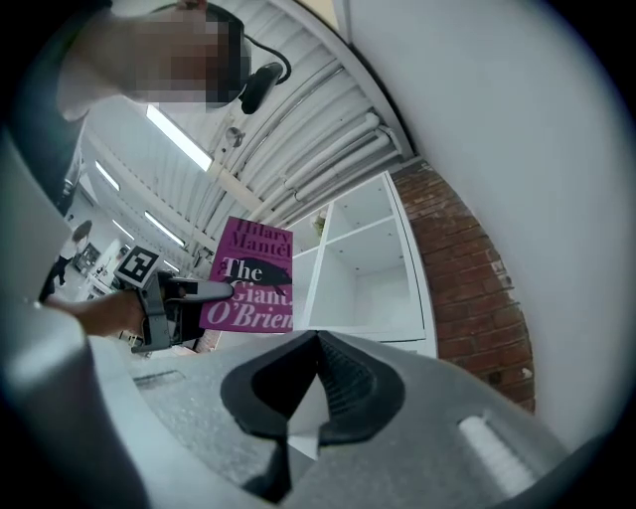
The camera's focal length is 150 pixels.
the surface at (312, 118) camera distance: 1.2 meters.
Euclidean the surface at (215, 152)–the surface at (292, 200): 1.3 meters.
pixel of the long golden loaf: Not found.
